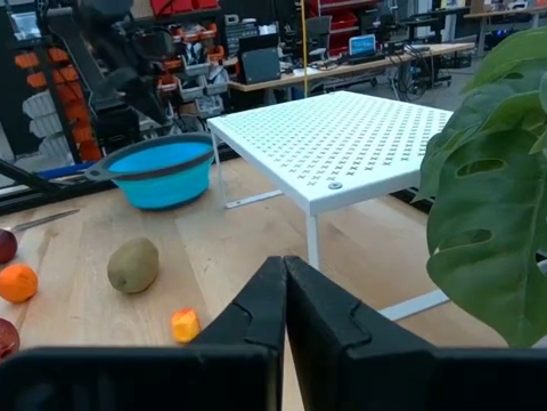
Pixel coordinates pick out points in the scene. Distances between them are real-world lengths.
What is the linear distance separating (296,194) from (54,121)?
2762mm

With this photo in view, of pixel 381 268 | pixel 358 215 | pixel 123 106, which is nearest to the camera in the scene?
pixel 381 268

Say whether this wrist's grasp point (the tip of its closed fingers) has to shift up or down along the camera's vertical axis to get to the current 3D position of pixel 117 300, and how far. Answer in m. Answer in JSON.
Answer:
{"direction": "down", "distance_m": 0.084}

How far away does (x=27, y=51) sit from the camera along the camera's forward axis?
7.563ft

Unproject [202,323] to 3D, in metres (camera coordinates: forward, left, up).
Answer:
(0.341, 0.068, -0.111)

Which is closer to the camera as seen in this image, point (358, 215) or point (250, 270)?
point (250, 270)

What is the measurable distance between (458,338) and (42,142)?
2.976 metres

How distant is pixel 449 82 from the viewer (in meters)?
4.104

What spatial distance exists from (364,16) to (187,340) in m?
5.427

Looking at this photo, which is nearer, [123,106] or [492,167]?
[492,167]

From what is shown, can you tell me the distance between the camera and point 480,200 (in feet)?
0.562

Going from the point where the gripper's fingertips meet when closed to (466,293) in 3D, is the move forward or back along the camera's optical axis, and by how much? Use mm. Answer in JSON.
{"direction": "forward", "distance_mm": 53}

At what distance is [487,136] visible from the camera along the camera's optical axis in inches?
6.86

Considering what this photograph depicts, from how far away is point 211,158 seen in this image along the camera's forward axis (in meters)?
0.579

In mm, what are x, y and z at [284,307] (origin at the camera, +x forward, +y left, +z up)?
(74, -2, -20)

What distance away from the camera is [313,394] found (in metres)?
0.075

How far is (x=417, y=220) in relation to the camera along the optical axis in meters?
0.473

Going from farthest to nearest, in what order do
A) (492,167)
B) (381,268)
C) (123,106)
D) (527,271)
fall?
(123,106)
(381,268)
(492,167)
(527,271)

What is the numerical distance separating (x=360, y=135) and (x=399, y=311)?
0.164 metres

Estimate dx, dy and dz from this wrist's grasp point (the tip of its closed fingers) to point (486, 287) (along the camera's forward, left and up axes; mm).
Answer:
(50, -86, -15)

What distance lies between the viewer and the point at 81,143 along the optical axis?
2549 mm

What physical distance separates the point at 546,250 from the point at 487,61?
11.5 centimetres

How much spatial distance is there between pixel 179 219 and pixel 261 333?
1.659 ft

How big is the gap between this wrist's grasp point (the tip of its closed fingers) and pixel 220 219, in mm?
431

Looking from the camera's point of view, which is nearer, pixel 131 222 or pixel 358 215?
pixel 358 215

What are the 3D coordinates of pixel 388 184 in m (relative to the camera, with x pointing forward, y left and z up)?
(0.255, -0.077, 0.014)

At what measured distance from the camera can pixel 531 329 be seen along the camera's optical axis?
15.1cm
